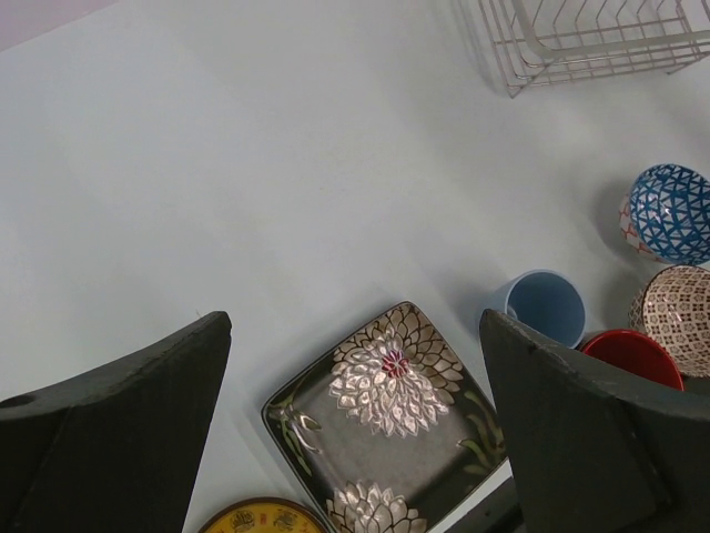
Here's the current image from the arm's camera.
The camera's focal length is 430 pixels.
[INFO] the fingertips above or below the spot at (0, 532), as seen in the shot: Above
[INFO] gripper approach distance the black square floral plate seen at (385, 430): 7.2 cm
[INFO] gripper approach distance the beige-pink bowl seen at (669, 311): 17.0 cm
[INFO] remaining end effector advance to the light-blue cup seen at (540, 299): 16.4 cm
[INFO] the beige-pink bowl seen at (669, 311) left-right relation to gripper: Right
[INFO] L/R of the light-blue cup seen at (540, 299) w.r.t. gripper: Right
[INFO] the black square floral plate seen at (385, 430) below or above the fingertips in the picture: Below
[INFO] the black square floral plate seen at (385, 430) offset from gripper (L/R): Right by 2.9 cm
